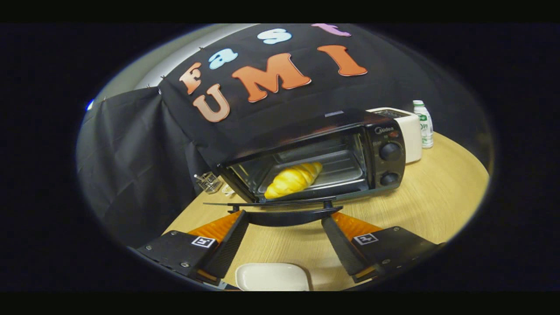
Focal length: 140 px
Operator: the croissant seen at (292,179) further from lens than point (274,94)
(Y/N)
Robot: N.
Operator: I need the actual distance from point (283,191) to the croissant seen at (292,179), not the on-screen one. Use inches.
Robot: 1.3 inches.
Operator: What's the depth of point (174,208) in this frame (inches)?
Robot: 31.3 inches.
Operator: Distance between point (274,94) and point (174,208) please
Use inches.
Robot: 44.9 inches.
Operator: How far does point (283,191) lie from the point of view of this shot (inches)?
Robot: 11.1 inches.
Operator: Depth reading at point (308,107) (inches)?
Robot: 28.1 inches.
Operator: Judging by depth only, is point (163,136) nearer to the viewer than point (344,81)? (Y/N)
Robot: N.
Operator: Please determine how far apart point (308,107) and point (163,136) are. Use inches.
Robot: 42.2 inches.
